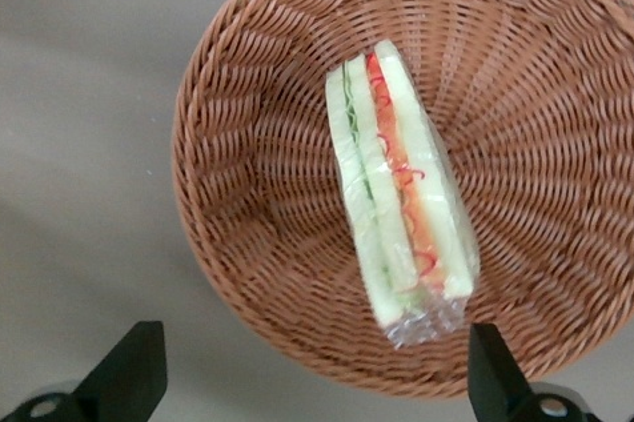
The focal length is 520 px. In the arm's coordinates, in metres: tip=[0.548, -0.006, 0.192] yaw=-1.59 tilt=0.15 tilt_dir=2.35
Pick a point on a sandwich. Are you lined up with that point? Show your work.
Sandwich: pixel (400, 192)
Where the gripper would land: (352, 223)
Error right in the picture ≈ 0.023 m
Error up in the picture ≈ 0.015 m
Picture right, in the arm's axes = (cos(yaw), sin(yaw)) = (cos(-1.59), sin(-1.59)) = (-0.019, -1.000)
Picture up, in the arm's axes = (-sin(yaw), cos(yaw)) = (1.000, -0.019)
Move = error right * picture right + error up * picture up = 0.023 * (-0.019, -1.000) + 0.015 * (1.000, -0.019) = (0.015, -0.023) m
Target = tip + move = (0.548, -0.006) + (0.015, -0.023) = (0.563, -0.029) m
Distance to move = sqrt(0.015^2 + (-0.023)^2) = 0.027 m
Lined up (within 0.02 m)? 0.027 >= 0.02, so no
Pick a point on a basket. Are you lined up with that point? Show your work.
Basket: pixel (569, 40)
Where the gripper would land: (352, 223)
Error right in the picture ≈ 0.117 m
Error up in the picture ≈ 0.083 m
Picture right, in the arm's axes = (cos(yaw), sin(yaw)) = (cos(-1.59), sin(-1.59)) = (-0.019, -1.000)
Picture up, in the arm's axes = (-sin(yaw), cos(yaw)) = (1.000, -0.019)
Move = error right * picture right + error up * picture up = 0.117 * (-0.019, -1.000) + 0.083 * (1.000, -0.019) = (0.081, -0.119) m
Target = tip + move = (0.548, -0.006) + (0.081, -0.119) = (0.629, -0.125) m
Distance to move = sqrt(0.081^2 + (-0.119)^2) = 0.144 m
Lined up (within 0.02 m)? 0.144 >= 0.02, so no
